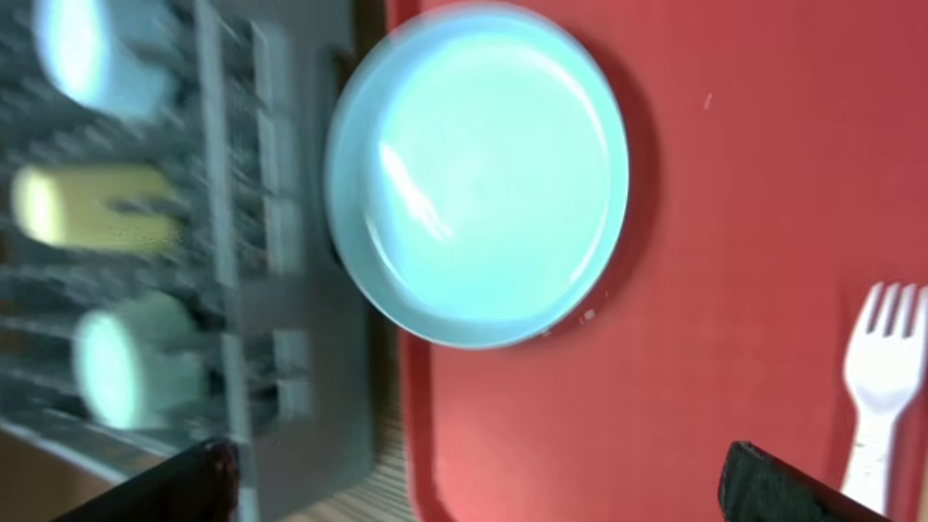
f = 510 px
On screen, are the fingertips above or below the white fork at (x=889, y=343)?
In the image, the fingertips are below the white fork at (x=889, y=343).
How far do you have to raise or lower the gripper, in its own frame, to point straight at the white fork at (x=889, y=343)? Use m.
It's 0.040m down.
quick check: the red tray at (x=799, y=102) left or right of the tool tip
right
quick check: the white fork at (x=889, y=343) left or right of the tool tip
right
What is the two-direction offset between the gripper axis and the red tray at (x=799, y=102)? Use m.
It's 0.141m right and 0.050m up.
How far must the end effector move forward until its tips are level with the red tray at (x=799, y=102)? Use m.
That'd be 0.163m.
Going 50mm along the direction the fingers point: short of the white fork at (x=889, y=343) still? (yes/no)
yes
